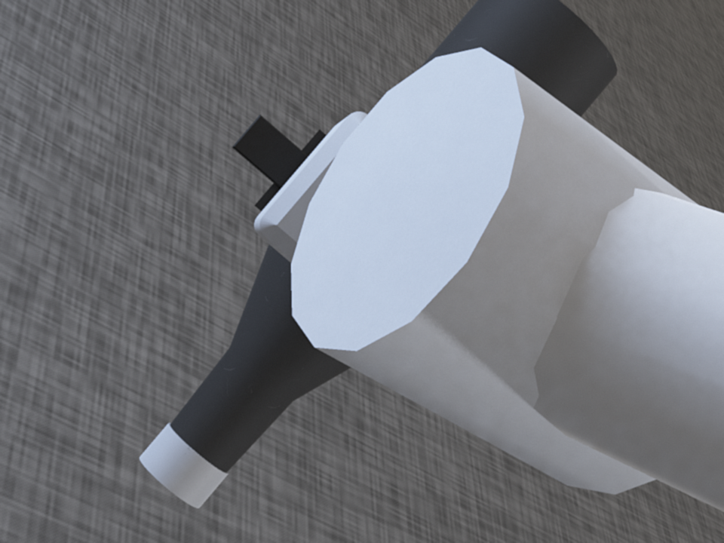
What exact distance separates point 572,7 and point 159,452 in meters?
1.566

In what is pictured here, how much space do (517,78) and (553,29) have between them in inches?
11.04

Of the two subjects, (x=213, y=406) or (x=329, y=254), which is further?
(x=213, y=406)

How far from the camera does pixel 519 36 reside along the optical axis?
513 mm

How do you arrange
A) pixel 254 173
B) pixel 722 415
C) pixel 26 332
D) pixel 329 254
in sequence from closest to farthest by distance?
pixel 722 415 < pixel 329 254 < pixel 26 332 < pixel 254 173

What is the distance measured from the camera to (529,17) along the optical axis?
1.686ft

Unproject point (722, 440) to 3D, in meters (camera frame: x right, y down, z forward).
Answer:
(0.056, 0.026, 0.218)

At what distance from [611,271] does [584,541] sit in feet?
3.079

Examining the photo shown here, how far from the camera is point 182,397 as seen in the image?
35.33 inches

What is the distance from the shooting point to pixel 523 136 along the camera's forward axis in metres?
0.232

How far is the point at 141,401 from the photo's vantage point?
0.868m

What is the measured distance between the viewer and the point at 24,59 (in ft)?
3.268

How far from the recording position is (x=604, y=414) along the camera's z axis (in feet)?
0.771

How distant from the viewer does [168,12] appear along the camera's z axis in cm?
117.7

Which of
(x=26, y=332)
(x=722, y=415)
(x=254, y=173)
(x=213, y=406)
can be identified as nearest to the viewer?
(x=722, y=415)

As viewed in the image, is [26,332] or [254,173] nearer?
[26,332]

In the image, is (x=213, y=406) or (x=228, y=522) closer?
(x=213, y=406)

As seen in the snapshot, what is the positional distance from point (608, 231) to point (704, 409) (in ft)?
0.119

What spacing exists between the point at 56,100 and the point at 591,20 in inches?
46.05

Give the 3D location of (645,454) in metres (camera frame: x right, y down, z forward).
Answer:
(0.048, 0.031, 0.233)

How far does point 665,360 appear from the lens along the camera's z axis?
223 mm

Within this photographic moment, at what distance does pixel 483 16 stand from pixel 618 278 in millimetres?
307

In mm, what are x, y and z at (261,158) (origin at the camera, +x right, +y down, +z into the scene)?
(-33, -37, 453)
